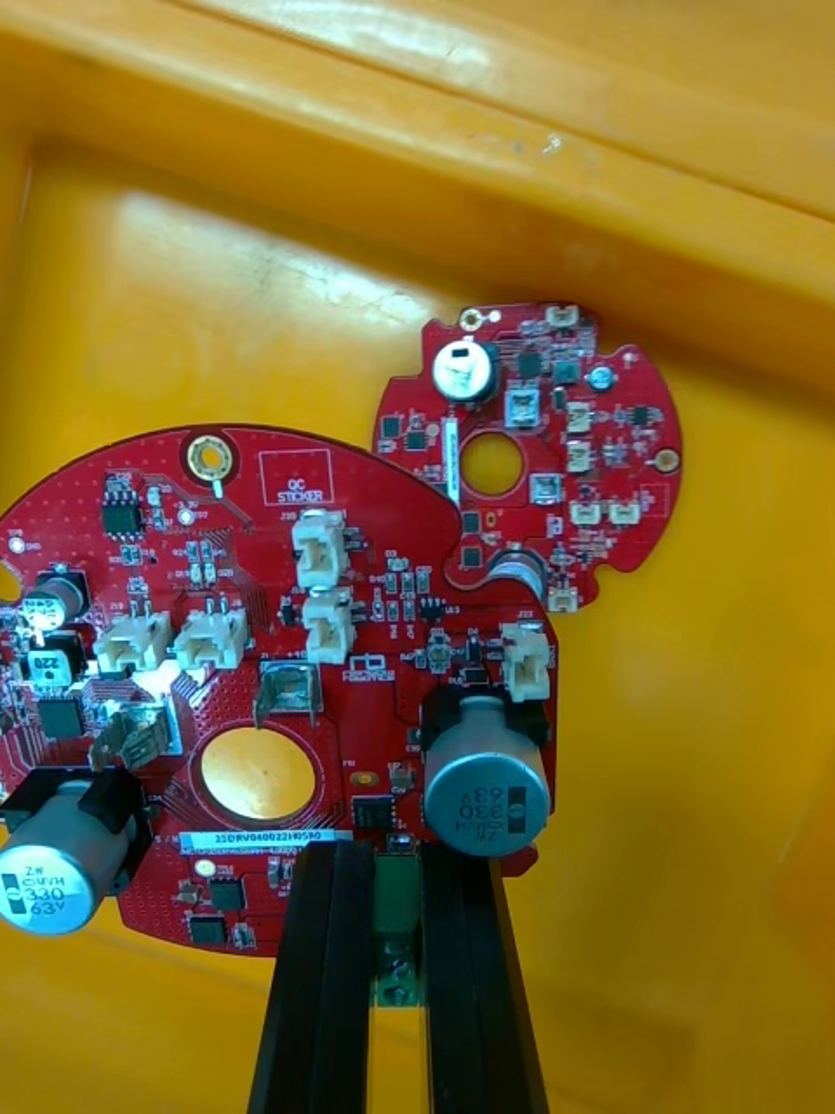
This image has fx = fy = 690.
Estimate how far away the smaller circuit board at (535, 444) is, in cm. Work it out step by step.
Real span ≈ 8.5 cm
Endpoints: (461, 317), (606, 567)
Apparent span = √((606 − 461)² + (567 − 317)²) = 289 px
Distance = focal length × real span / apparent span = 690 × 8.5 / 289 = 20.3 cm
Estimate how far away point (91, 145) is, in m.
0.20
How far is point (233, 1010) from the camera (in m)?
0.25
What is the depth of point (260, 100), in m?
0.14
